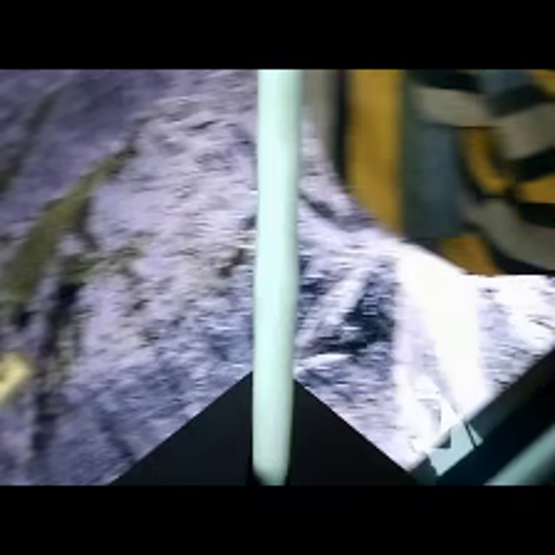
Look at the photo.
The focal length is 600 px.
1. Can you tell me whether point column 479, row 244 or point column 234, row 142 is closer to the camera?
Point column 479, row 244.
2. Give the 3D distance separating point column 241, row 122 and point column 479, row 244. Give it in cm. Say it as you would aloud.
Nineteen centimetres.
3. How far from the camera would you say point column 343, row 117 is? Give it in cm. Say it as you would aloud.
Forty centimetres.
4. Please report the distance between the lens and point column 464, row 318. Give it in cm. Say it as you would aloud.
Thirty-seven centimetres.
